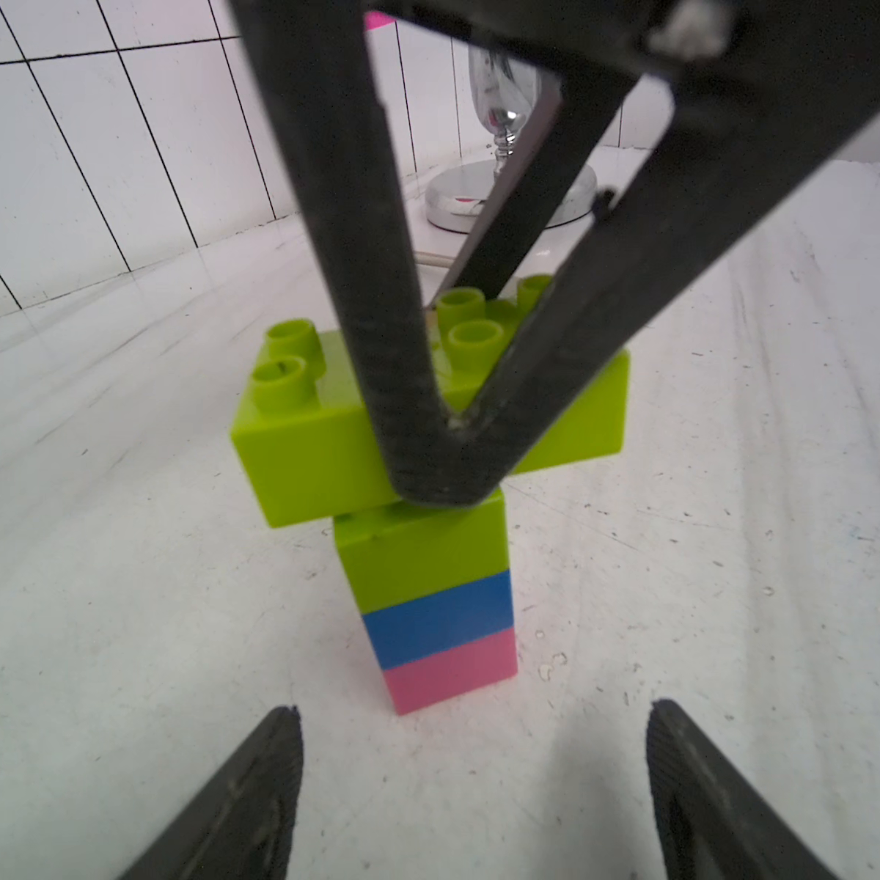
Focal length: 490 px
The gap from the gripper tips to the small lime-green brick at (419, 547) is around 3.5 cm.
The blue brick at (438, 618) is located 1.8 cm from the end effector's fingertips.
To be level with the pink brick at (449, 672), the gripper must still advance 1.5 cm.
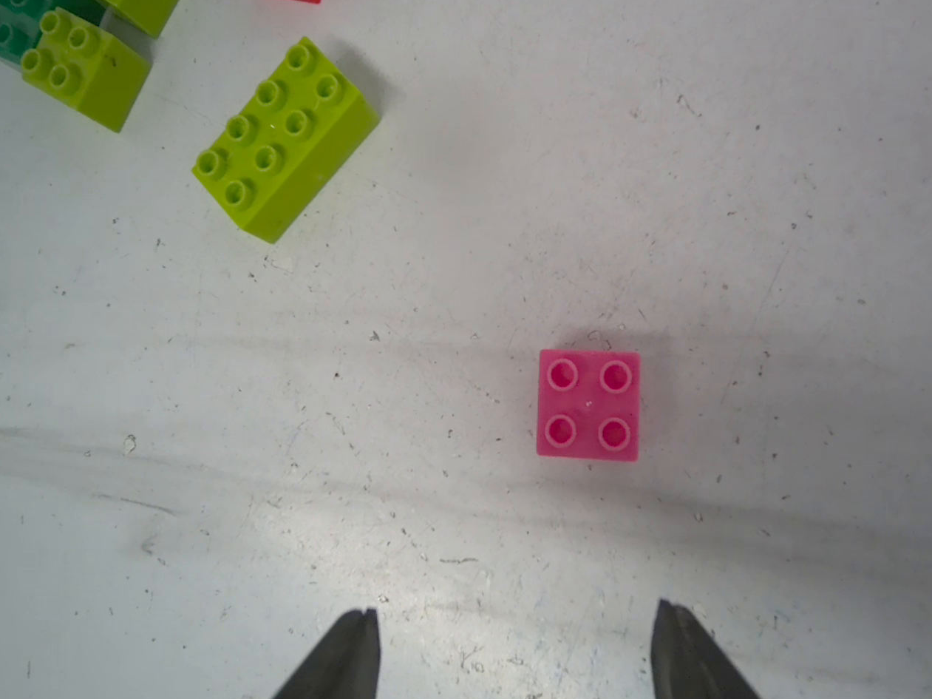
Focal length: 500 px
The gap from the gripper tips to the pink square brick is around 7.5 cm.
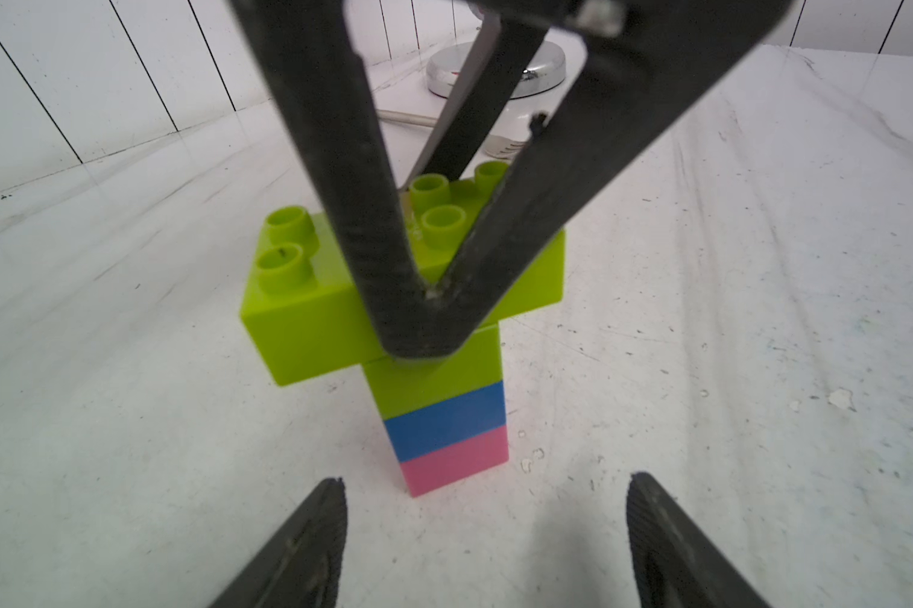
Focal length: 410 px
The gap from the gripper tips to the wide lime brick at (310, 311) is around 5.7 cm.
